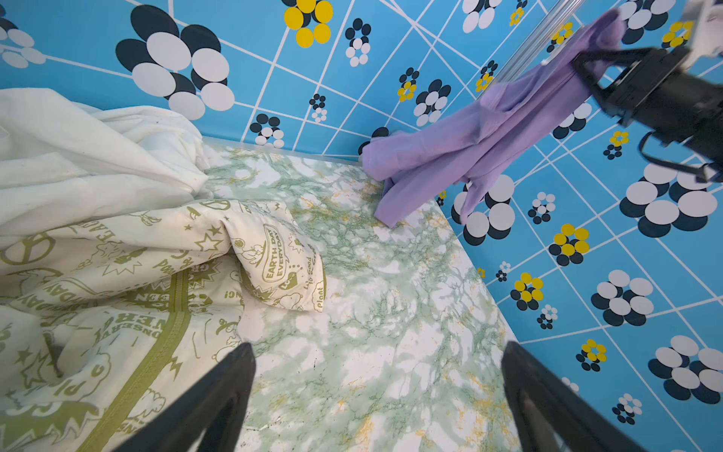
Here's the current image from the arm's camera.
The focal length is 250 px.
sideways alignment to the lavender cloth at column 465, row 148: 16.2 centimeters to the right
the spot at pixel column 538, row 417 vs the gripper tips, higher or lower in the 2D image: lower
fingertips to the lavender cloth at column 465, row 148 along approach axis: 38.0 centimeters
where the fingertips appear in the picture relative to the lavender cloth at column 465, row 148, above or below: below
